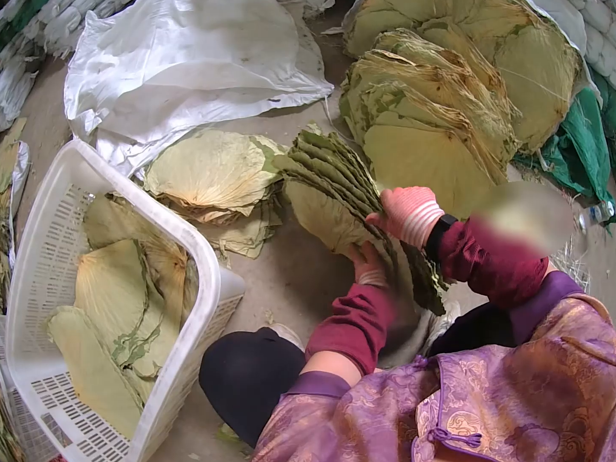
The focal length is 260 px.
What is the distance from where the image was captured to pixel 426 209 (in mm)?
372

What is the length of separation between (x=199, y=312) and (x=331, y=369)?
7.79 inches

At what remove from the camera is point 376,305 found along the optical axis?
0.42 m

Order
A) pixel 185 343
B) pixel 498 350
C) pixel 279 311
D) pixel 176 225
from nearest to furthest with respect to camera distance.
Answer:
pixel 498 350 → pixel 185 343 → pixel 176 225 → pixel 279 311

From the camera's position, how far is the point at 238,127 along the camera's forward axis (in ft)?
2.72

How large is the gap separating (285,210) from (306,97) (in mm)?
402

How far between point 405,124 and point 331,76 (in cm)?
39.3

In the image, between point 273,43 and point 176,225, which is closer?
point 176,225

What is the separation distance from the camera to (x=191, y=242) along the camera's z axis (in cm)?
34.3

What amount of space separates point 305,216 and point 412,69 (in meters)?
0.49

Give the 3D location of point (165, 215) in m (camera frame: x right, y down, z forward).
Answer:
(-0.216, -0.023, 0.355)

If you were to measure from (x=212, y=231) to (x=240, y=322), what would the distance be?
0.27m

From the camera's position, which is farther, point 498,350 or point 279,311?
point 279,311

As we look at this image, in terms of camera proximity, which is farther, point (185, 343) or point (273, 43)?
point (273, 43)

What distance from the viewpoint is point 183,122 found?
30.68 inches

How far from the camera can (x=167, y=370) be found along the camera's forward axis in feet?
1.00

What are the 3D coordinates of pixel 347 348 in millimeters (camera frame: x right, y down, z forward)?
(57, 172, 354)

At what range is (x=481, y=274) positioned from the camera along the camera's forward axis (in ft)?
0.96

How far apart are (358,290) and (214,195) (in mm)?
459

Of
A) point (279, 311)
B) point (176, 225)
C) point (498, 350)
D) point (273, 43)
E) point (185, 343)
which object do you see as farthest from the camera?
point (273, 43)

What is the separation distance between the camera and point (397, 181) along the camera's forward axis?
72.0cm

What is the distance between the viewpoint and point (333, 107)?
0.81 m

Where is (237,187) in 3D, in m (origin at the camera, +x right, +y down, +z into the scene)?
(-0.193, -0.116, 0.690)
